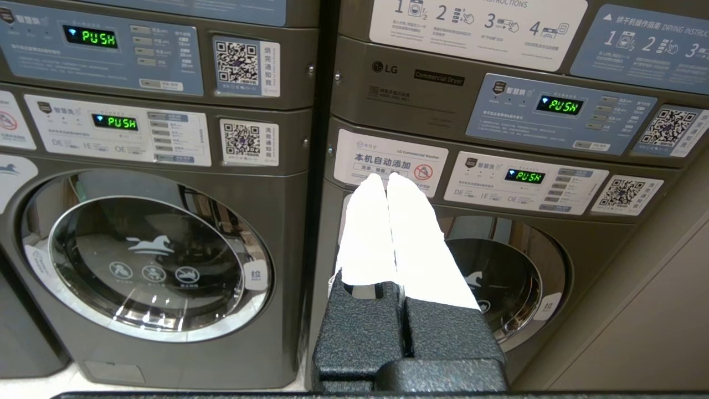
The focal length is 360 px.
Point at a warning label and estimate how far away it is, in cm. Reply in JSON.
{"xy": [370, 154], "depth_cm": 63.8}
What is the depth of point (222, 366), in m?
1.07
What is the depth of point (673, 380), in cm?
106.4
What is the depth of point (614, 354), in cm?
103.3
